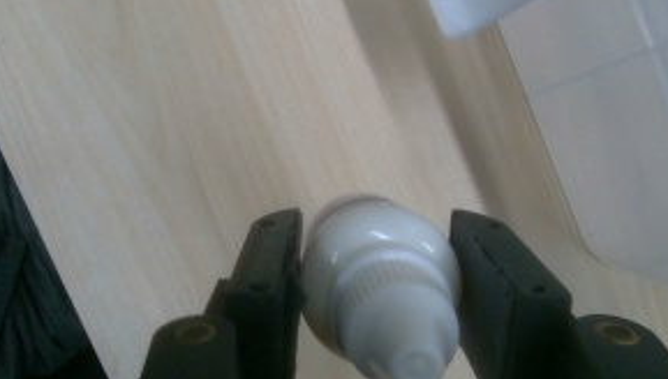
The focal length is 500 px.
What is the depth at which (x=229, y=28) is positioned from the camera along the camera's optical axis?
212 mm

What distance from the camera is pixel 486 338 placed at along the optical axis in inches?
3.23

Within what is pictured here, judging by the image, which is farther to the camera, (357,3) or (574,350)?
(357,3)

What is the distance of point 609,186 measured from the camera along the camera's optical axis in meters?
0.205

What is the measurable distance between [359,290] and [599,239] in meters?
0.179

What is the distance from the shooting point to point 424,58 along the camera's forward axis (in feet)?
0.708

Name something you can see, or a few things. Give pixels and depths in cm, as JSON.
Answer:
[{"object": "small white bottle", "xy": [377, 290], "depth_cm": 7.9}]

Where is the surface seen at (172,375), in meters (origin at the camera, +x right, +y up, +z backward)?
(-0.020, -0.023, -0.060)

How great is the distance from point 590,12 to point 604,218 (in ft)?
0.307

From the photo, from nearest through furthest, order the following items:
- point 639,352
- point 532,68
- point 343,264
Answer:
point 639,352 < point 343,264 < point 532,68

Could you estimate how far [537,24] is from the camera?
0.642ft

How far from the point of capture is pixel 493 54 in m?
0.217

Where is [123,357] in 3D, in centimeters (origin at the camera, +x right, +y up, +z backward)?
(-9.3, -7.4, -21.6)

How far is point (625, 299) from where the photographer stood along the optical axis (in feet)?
0.735

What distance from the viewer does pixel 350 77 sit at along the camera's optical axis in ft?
0.705

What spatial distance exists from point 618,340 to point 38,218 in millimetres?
220

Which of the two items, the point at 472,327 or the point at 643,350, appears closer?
the point at 643,350

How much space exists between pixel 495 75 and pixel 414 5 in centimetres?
4.5
